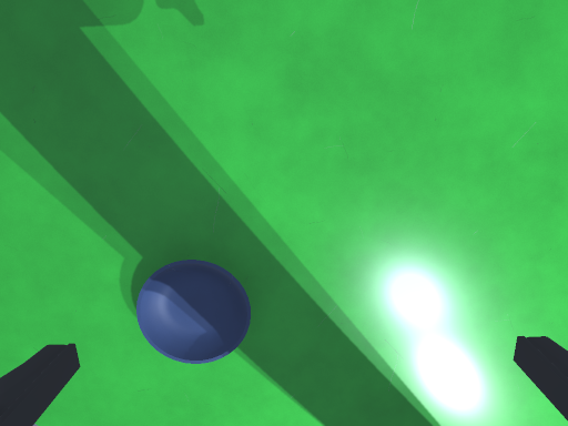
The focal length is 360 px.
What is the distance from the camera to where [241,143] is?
0.284m

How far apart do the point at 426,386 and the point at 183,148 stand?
0.304m

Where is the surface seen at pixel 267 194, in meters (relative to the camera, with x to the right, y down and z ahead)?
(-0.013, -0.015, 0.293)

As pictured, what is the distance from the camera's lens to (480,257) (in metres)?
0.310

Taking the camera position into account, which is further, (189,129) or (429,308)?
(429,308)

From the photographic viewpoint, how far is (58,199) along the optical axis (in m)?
0.288

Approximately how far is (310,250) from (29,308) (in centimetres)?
24.4

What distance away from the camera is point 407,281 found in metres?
0.313

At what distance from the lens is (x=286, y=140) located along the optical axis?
28.4 centimetres

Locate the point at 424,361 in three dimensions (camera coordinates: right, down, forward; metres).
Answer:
(0.128, 0.135, 0.330)

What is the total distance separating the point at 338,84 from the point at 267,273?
0.163m

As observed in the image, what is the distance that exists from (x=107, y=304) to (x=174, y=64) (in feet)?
0.673

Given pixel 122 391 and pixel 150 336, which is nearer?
pixel 150 336

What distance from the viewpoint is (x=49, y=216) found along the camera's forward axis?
291mm

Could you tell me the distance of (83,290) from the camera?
1.002 ft

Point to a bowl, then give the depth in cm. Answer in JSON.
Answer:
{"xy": [193, 312], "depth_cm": 30.9}

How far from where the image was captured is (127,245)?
0.298 metres
